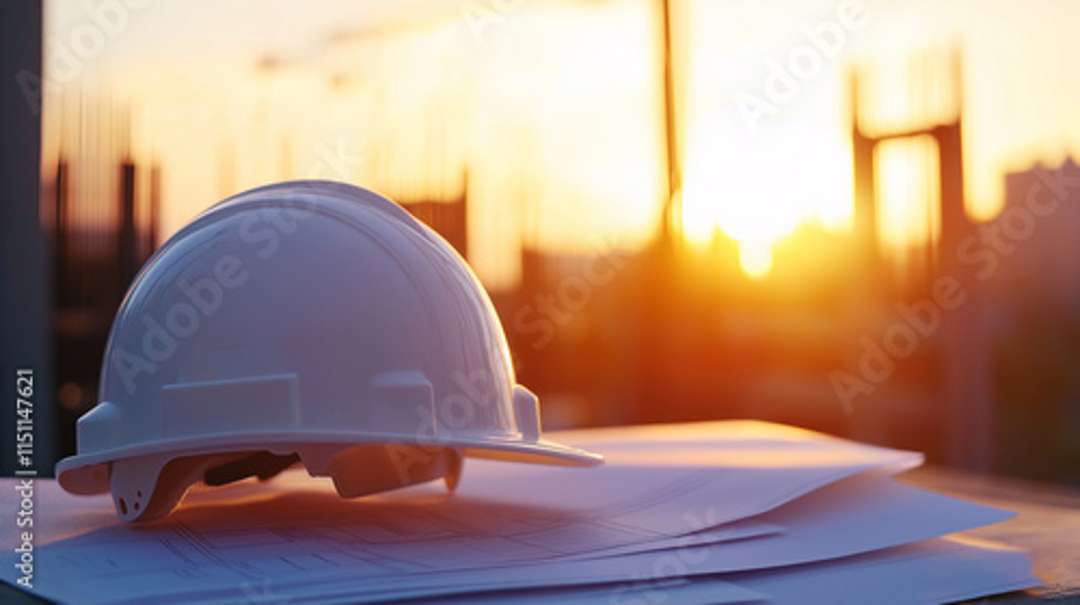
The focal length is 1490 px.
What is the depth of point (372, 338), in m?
0.77
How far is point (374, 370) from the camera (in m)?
0.77
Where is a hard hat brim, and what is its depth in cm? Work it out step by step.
Pixel: (290, 441)
Endpoints: (57, 463), (597, 454)
Size in the image = sqrt((597 - 57)**2 + (463 - 454)**2) = 540 px
Actual size ~ 28.3 cm
Depth = focal length * actual size / size in the image = 1490 * 28.3 / 540 = 78.1 cm
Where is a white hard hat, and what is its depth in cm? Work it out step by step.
Pixel: (303, 359)
Endpoints: (104, 377), (502, 338)
Size in the image = sqrt((502 - 104)**2 + (377 - 338)**2) = 400 px
Actual size ~ 20.8 cm
Depth = focal length * actual size / size in the image = 1490 * 20.8 / 400 = 77.5 cm
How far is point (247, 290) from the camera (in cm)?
77.0
